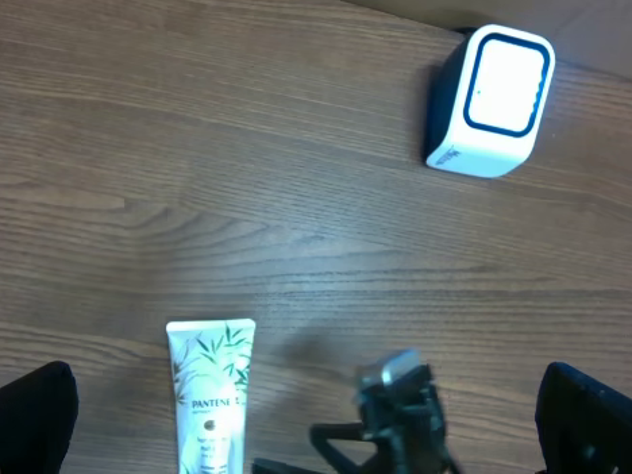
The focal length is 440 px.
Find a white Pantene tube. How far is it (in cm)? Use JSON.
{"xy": [212, 395], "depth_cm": 36.8}
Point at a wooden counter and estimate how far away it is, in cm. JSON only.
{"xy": [137, 165], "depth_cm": 40.3}
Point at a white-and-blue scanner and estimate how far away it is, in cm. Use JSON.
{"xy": [489, 101], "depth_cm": 39.9}
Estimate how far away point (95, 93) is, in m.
0.405
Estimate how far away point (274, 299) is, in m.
0.410
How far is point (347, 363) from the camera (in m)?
0.414
